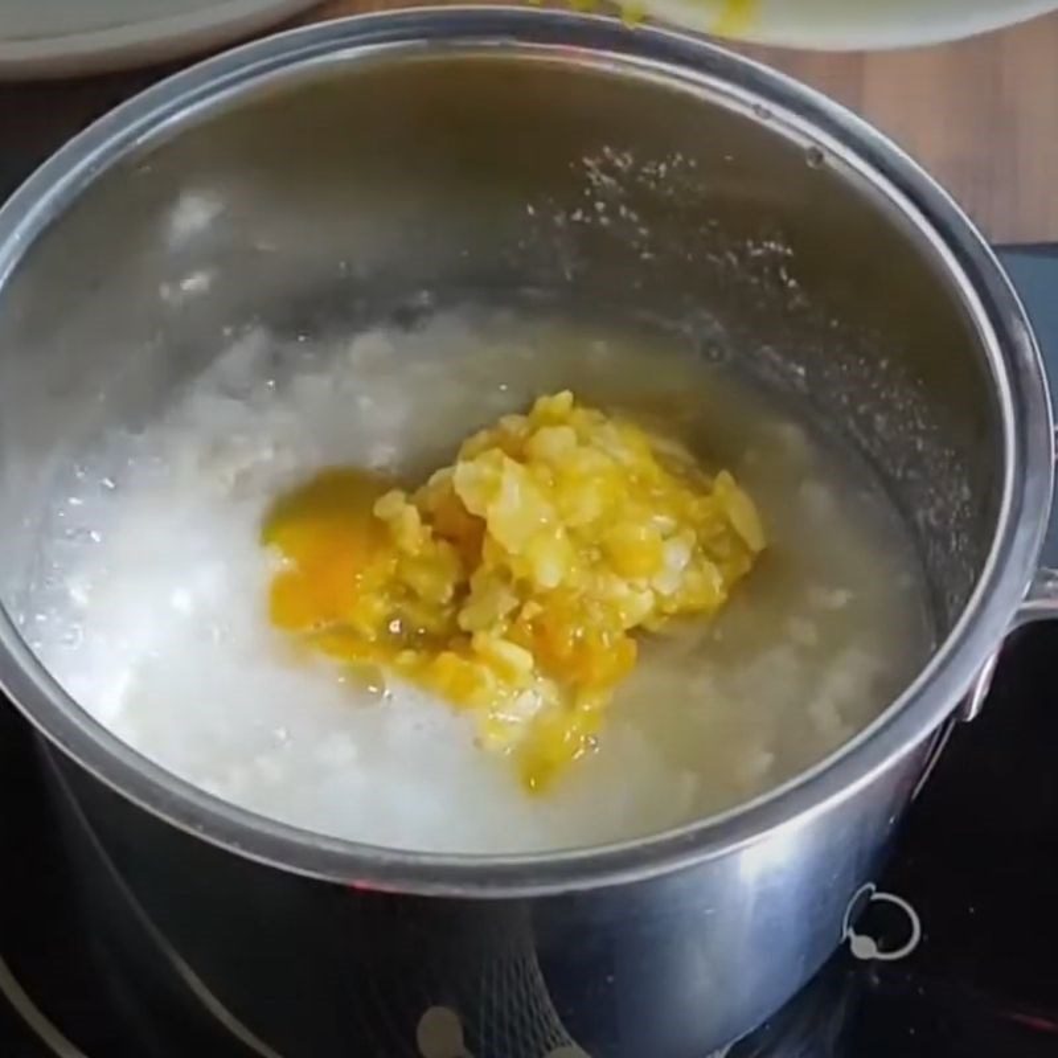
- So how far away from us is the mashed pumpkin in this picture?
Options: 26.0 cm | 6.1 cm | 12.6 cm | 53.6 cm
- 53.6 cm
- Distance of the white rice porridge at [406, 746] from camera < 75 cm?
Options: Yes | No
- Yes
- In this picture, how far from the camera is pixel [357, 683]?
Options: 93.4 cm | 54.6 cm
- 54.6 cm
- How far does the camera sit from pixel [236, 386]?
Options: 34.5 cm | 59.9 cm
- 59.9 cm
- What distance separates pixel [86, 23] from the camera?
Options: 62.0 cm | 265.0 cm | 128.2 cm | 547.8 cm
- 62.0 cm
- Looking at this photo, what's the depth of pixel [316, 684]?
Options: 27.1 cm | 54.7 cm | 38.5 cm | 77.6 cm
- 54.7 cm
